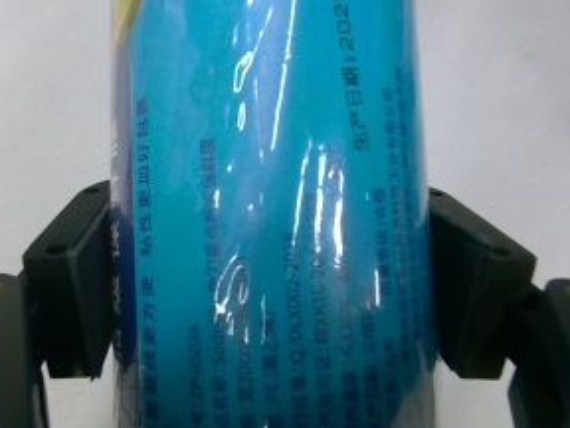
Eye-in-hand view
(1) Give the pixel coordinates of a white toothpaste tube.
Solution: There isn't a white toothpaste tube in this view.
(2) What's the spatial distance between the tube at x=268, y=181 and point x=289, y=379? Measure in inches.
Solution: ~1 in
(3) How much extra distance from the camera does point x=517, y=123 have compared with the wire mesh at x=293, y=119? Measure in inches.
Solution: I can't answer that: there isn't a wire mesh in the photo.
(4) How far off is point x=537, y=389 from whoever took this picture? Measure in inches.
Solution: Maybe 3 in.
